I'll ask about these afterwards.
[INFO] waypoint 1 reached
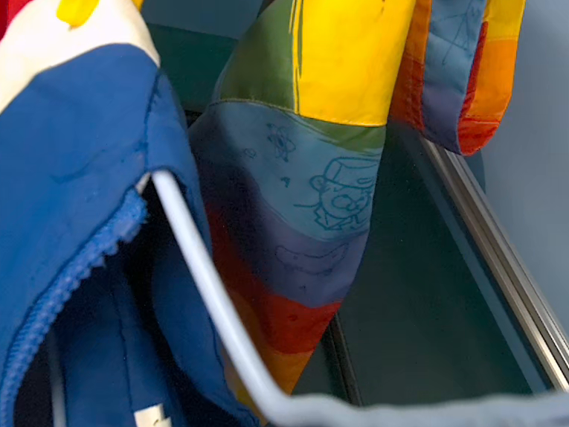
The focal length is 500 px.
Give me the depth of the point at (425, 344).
24.3 inches
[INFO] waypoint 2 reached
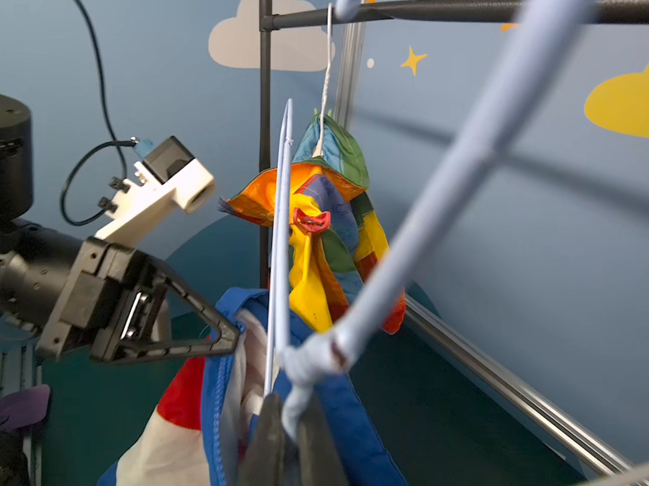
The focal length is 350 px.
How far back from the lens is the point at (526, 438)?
27.2 inches
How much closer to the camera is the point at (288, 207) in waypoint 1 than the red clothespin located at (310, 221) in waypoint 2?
1.7 inches
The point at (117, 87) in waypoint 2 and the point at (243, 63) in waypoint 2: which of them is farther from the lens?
The point at (243, 63) in waypoint 2
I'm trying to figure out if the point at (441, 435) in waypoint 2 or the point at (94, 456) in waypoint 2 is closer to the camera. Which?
The point at (94, 456) in waypoint 2
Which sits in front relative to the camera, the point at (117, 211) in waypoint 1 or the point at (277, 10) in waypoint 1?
The point at (117, 211) in waypoint 1
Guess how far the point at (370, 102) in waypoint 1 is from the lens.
8.6 inches
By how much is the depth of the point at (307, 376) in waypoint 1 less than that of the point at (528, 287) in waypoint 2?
5.5 inches
